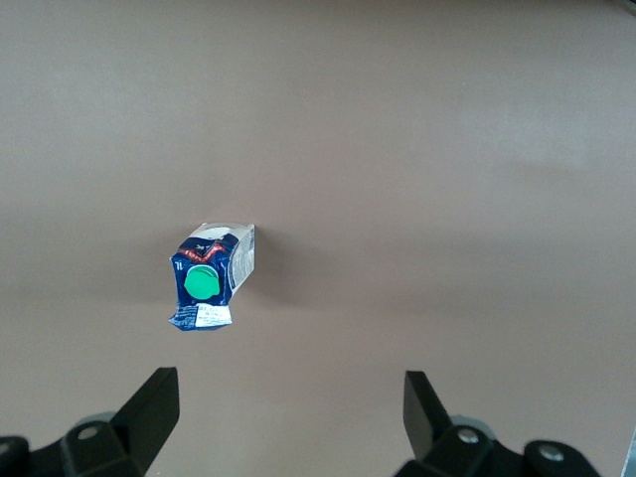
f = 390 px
> Which way is the blue carton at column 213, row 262 from the hand, and how far along each of the hand's axes (centimetres)? Format: JSON Positive means right and up and forward.
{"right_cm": -9.6, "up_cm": 1.0, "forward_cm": 22.9}
> What distance is the green cap from the camera at (centimetres)? Format: JSON
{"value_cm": 37.5}
> Is the green cap left or right of the robot hand? Format: JSON
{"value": "left"}
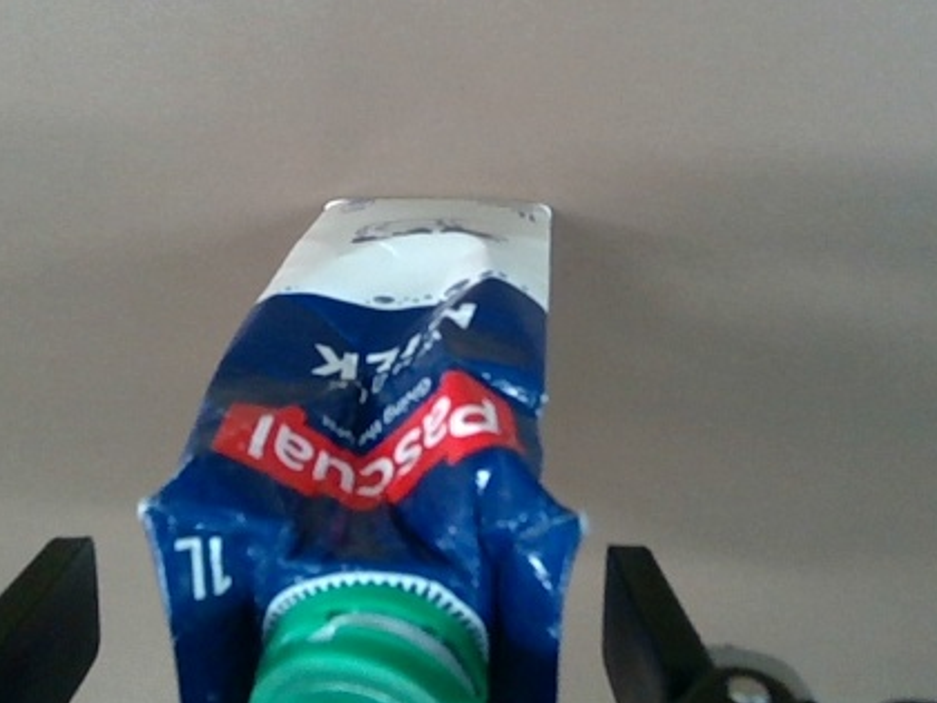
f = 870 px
> What distance is the green cap from the camera at (centimetres)? Format: JSON
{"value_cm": 10.4}
